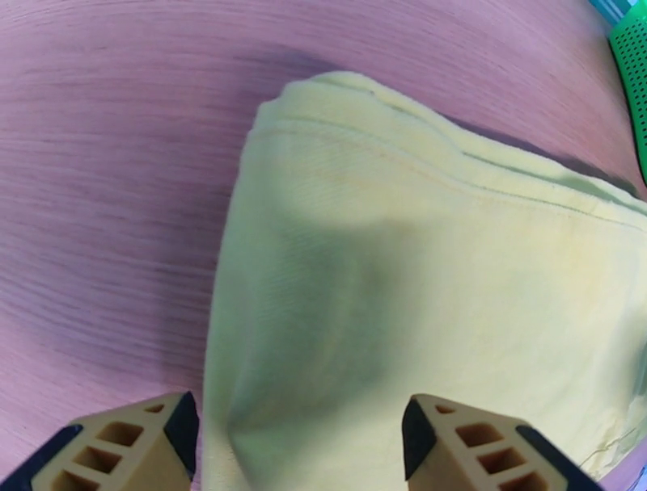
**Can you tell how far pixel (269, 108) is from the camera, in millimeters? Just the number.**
105

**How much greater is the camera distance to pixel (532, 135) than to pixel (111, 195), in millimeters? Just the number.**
25

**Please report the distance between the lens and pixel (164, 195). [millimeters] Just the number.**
119

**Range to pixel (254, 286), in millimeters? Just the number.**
110

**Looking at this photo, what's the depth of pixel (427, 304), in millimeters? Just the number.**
124

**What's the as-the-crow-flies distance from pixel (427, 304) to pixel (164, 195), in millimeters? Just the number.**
108

